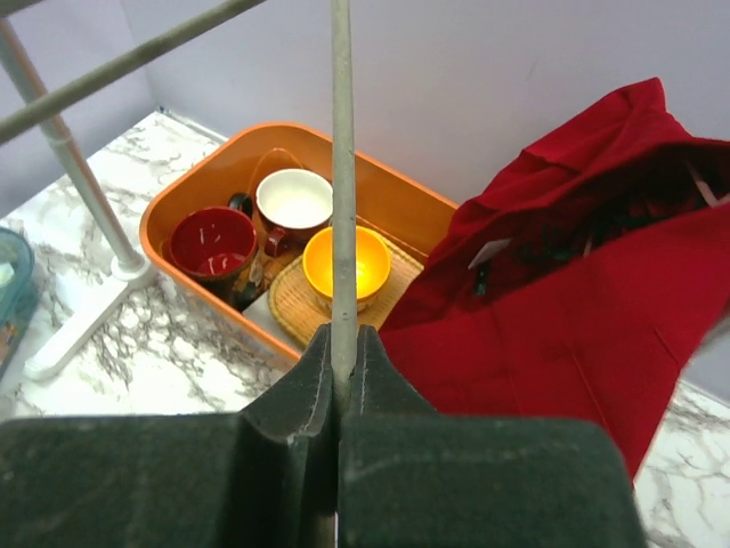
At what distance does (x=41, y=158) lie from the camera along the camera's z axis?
2.400 feet

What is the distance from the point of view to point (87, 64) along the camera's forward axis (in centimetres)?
72.6

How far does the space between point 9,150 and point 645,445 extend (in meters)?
0.876

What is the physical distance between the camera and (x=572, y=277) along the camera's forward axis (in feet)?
0.708

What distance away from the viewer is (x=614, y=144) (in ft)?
1.036

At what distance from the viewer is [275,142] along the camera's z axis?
63.5cm

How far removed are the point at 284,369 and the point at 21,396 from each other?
0.336 meters

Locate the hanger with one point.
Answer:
(340,171)

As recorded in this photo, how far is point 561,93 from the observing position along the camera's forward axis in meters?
0.465

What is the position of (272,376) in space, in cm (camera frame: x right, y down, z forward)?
(-12.8, 13.3, 59.8)

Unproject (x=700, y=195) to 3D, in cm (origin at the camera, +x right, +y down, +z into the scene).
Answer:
(16.1, -3.9, 21.4)

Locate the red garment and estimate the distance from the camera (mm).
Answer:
(570, 297), 217 mm

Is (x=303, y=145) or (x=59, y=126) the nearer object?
(x=59, y=126)

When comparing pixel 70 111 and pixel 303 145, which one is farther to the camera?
pixel 70 111

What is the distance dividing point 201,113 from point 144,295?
0.376 metres

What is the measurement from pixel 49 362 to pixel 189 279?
25.5cm

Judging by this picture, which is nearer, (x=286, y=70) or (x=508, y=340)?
(x=508, y=340)

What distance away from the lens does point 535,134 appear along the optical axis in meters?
0.511

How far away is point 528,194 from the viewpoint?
1.302 feet
